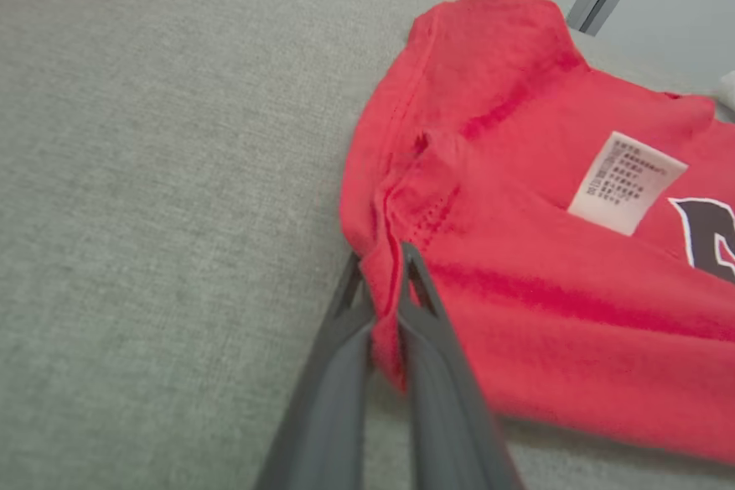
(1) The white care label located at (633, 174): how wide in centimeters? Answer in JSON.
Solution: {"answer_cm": 2.7}
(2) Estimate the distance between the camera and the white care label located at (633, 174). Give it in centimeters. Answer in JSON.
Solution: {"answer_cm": 14.4}
